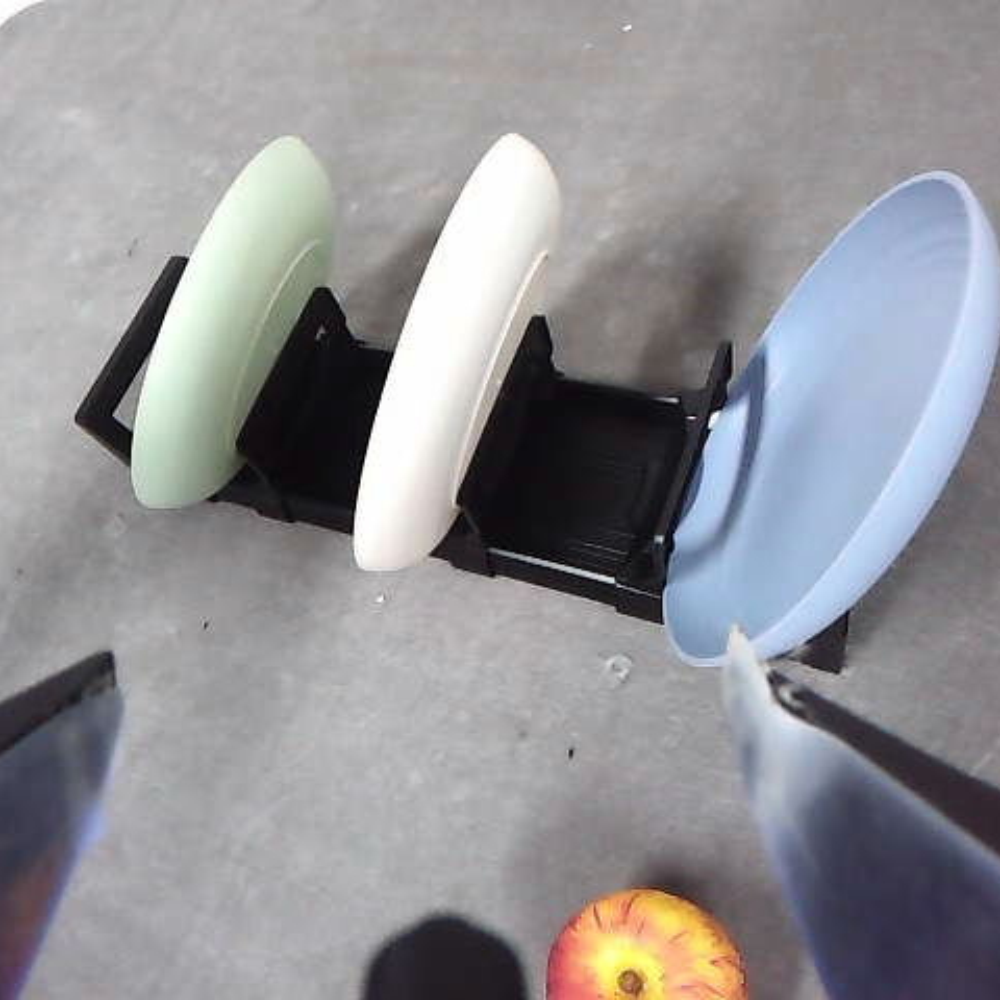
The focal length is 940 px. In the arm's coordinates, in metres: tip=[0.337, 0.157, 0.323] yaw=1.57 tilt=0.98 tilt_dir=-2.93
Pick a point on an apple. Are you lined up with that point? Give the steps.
Apple: at (642, 946)
Going straight down, the gripper lands at: (623, 937)
Error right in the picture ≈ 0.006 m
Error up in the picture ≈ -0.003 m
Picture right, in the arm's axes = (cos(yaw), sin(yaw)) = (cos(1.57), sin(1.57)) = (0.001, 1.000)
Picture up, in the arm's axes = (-sin(yaw), cos(yaw)) = (-1.000, 0.001)
Move = error right × picture right + error up × picture up = 0.006 × (0.001, 1.000) + (-0.003) × (-1.000, 0.001) = (0.003, 0.006) m
Target = tip + move = (0.337, 0.157) + (0.003, 0.006) = (0.340, 0.163) m
Length of the move = √(0.003² + 0.006²) = 0.007 m
Lined up (within 0.02 m)? 0.007 < 0.02, so yes
